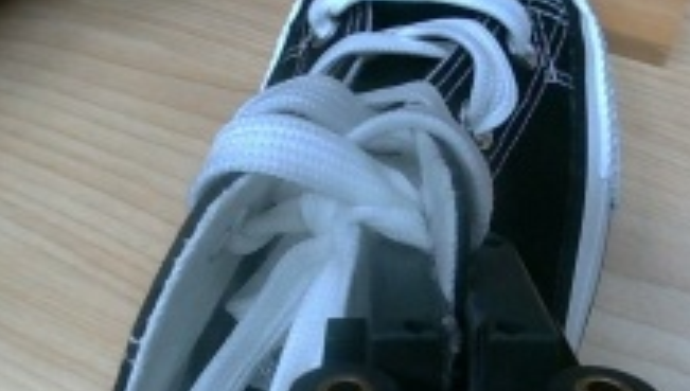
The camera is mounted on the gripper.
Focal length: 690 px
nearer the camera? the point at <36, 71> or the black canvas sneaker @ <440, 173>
the black canvas sneaker @ <440, 173>
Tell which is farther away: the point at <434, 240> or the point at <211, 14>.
the point at <211, 14>
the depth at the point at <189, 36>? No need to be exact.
24 centimeters
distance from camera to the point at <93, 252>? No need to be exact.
21 centimeters
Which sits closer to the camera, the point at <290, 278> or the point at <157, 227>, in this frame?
the point at <290, 278>
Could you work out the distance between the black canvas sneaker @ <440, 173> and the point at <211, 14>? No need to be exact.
16 centimeters
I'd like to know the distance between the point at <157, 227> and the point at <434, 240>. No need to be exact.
12 centimeters
